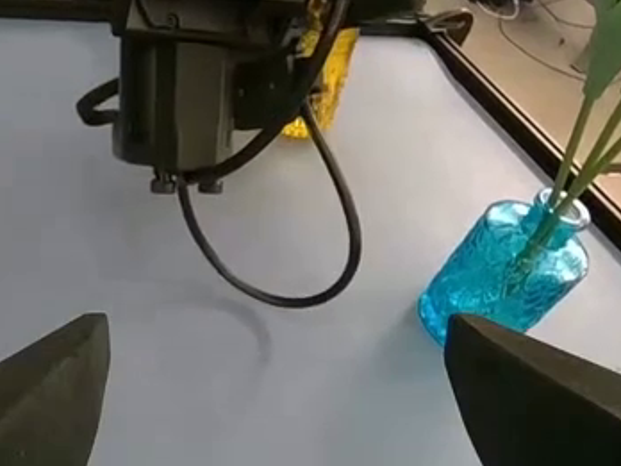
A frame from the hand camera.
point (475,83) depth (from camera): 0.637 meters
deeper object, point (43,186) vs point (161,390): Point (43,186)
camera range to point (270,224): 0.400 meters
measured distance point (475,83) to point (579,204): 0.339 meters
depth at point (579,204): 0.331 meters
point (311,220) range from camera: 0.416 meters
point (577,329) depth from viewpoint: 0.429 meters
